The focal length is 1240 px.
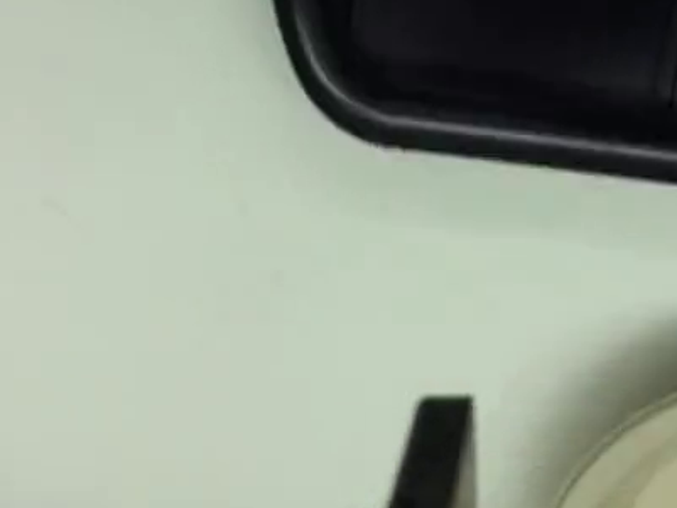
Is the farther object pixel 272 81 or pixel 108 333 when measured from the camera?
pixel 108 333

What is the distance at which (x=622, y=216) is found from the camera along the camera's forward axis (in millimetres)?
412

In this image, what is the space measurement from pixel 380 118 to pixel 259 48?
2.01 inches

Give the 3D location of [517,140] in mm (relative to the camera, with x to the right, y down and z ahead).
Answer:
(56, -36, 388)

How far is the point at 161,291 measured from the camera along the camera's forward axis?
43.8cm

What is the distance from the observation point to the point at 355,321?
43.3cm

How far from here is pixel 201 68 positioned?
1.365 ft

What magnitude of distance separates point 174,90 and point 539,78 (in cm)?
11.8

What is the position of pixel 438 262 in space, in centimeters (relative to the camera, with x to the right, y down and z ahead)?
(3.4, 0.3, 42.4)

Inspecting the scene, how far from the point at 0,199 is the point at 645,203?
214mm

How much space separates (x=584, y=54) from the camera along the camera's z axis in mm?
394

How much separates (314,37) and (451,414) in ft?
0.84

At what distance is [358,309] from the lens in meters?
0.43

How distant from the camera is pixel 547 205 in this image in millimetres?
414

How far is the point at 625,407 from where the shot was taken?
43.0 centimetres

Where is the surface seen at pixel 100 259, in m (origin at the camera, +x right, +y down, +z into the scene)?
(-0.078, 0.002, 0.437)

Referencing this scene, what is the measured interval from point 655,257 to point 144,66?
7.08 inches

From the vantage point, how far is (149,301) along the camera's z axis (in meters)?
0.44

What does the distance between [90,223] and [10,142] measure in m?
0.04
